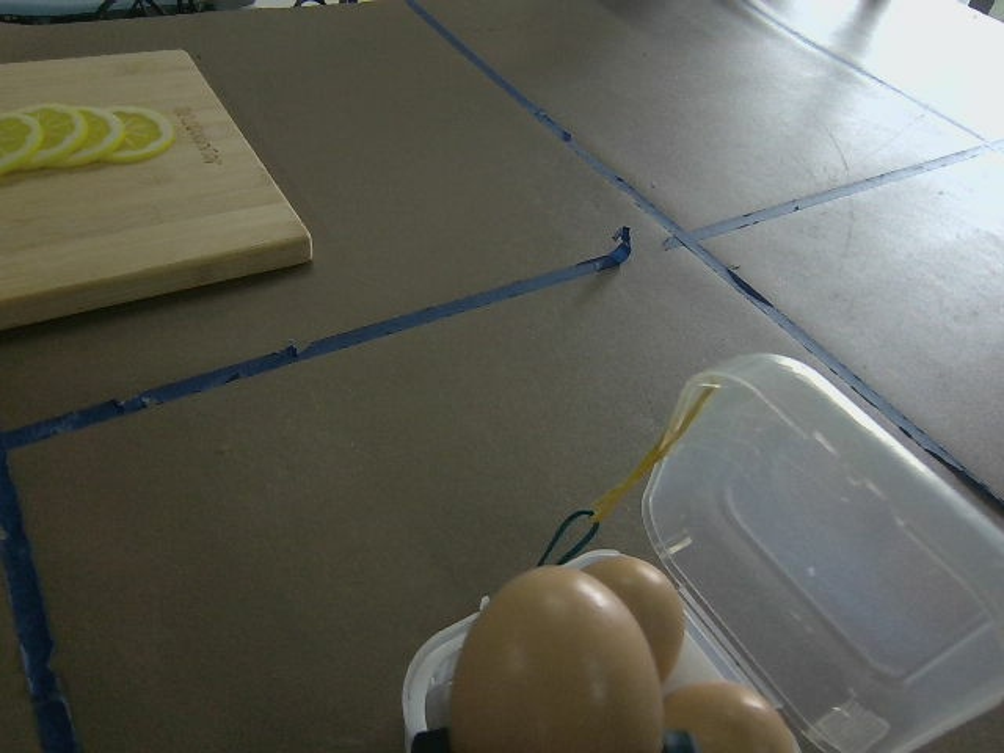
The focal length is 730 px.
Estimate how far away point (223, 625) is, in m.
0.26
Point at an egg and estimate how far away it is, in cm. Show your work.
Position in the image: (556, 675)
Edges: (458, 659), (651, 659)
Apparent size = 651 - 458 = 193 px
Physical size ≈ 4.0 cm
Depth = focal length * physical size / apparent size = 730 * 4.0 / 193 = 15.1 cm
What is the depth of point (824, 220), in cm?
53.3
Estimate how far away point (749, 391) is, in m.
0.20
